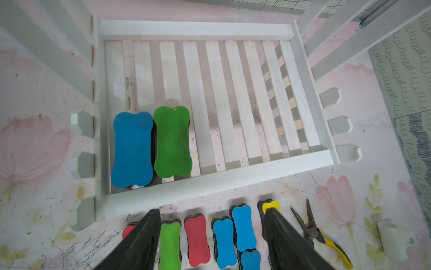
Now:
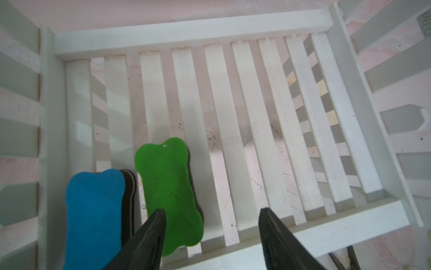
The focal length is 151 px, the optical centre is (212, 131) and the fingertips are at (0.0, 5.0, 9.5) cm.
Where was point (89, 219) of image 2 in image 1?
[129, 141]
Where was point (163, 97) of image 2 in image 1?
[175, 73]
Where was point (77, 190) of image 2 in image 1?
[121, 122]
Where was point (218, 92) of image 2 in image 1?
[214, 73]
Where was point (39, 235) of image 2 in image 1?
[95, 149]
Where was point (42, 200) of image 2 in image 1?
[97, 127]
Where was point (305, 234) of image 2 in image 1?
[269, 164]
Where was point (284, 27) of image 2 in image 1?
[261, 33]
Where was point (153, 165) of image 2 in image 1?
[166, 120]
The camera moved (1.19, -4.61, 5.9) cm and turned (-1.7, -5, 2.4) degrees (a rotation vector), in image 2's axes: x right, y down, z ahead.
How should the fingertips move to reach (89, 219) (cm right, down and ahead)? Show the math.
Match in image 1: (129, 141)
Lens distortion: small
Without the rotation = (129, 141) rotated by (1.7, 5, -2.4) degrees = (146, 139)
Disparity in y = 139 − 219 = -80 px
Pixels from centre = 139 − 131 = 8 px
Depth = (focal length × move down − pixels from centre × move ahead) / disparity = (151 × (-4.61) − 8 × 5.9) / (-80) = (-696.11 − 47.2) / (-80) = -743.31 / (-80) = 9.3 cm
Right of the camera ≈ -7.6 cm
Down from the camera ≈ 5.0 cm
From the fingertips = (right, down, depth) − fingertips = (-7.6, 5.0, 9.3) − (0.0, 5.0, 9.5) = (-7.6, 0.0, -0.2) cm
Between the fingers? no
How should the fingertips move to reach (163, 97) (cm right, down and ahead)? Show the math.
Match in image 1: (175, 73)
Lens distortion: small, but non-square pixels can throw off triangulation
Depth ≈ 13.8 cm
Right of the camera ≈ -4.5 cm
Down from the camera ≈ -2.9 cm
From the fingertips = (right, down, depth) − fingertips = (-4.5, -2.9, 13.8) − (0.0, 5.0, 9.5) = (-4.5, -7.9, 4.3) cm
Between the fingers? no
